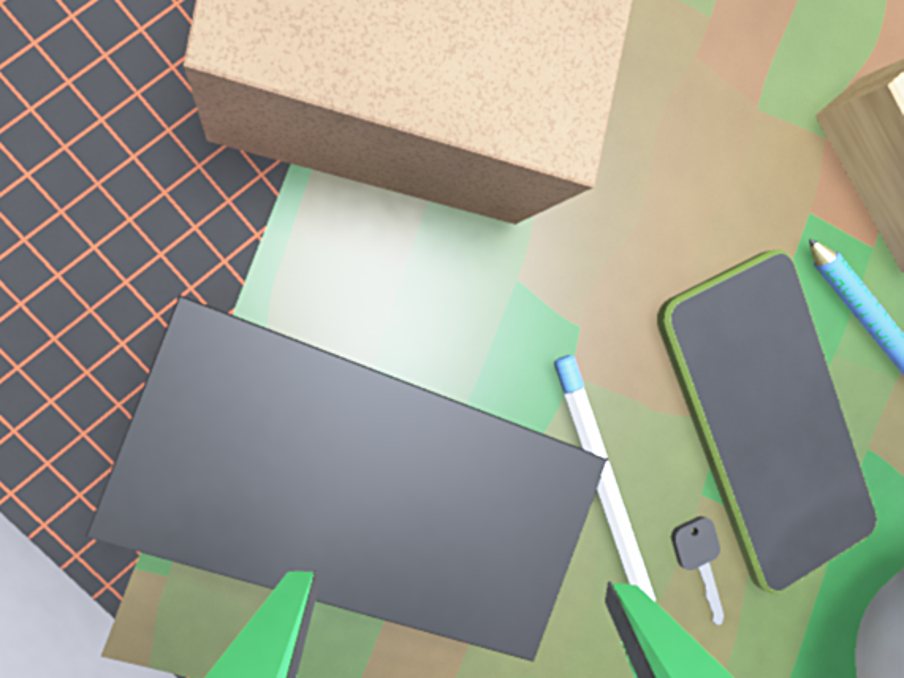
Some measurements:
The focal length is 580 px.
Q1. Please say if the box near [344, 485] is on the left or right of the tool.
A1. Left, that's it.

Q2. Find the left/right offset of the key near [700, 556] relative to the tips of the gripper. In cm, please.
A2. It's 12.0cm right.

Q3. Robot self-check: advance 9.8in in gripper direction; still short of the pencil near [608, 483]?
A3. No

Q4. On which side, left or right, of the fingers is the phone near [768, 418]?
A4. Right.

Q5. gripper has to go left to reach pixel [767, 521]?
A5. No

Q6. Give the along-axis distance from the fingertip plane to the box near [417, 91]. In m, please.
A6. Around 0.088m to go.

